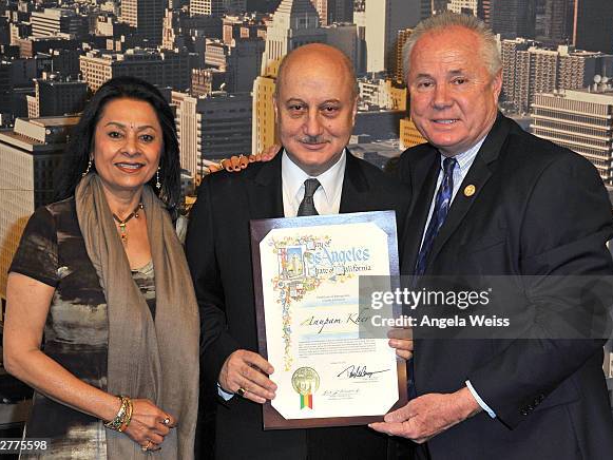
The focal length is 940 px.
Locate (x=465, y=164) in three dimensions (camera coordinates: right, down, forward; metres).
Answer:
(0.47, -0.20, 2.78)

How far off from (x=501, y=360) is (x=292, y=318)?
1.91ft

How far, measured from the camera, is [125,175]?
2.84m

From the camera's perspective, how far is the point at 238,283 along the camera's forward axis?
111 inches

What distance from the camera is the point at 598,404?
2.64 m

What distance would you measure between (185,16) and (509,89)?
5.86 feet

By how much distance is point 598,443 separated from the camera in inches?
103

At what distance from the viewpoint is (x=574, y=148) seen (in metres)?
5.10

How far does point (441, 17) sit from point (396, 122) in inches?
87.6

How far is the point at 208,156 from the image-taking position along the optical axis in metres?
4.96

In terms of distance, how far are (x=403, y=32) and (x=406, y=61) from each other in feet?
7.34

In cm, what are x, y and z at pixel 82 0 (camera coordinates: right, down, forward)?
(-118, -121, 494)

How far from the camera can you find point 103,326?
9.01ft

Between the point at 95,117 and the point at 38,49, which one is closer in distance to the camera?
the point at 95,117

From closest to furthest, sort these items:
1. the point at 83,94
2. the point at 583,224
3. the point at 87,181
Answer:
1. the point at 583,224
2. the point at 87,181
3. the point at 83,94

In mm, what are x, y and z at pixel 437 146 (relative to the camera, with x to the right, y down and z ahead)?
(388, -249, 2776)

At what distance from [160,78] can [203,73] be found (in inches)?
8.9

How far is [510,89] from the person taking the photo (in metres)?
5.08

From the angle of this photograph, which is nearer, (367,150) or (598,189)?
(598,189)

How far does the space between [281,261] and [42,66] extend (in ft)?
9.14

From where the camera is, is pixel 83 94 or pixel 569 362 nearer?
pixel 569 362

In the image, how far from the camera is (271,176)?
2857 millimetres

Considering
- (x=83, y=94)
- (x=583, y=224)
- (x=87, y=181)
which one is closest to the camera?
(x=583, y=224)
